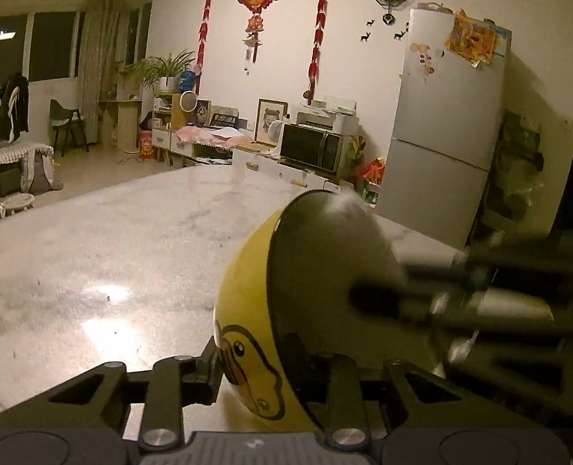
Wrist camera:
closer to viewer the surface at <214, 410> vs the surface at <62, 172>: the surface at <214, 410>
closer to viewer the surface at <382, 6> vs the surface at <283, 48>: the surface at <382, 6>
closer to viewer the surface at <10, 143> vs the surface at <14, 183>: the surface at <14, 183>
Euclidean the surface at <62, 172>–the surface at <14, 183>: 0.75 m
